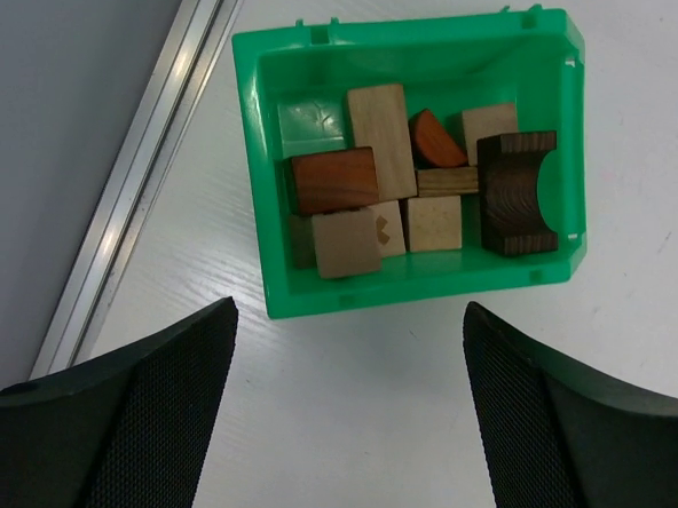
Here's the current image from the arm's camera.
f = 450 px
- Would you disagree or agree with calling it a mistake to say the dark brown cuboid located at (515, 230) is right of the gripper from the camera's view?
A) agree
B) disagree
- B)
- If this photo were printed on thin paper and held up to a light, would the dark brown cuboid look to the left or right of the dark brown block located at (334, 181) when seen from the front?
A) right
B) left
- A)
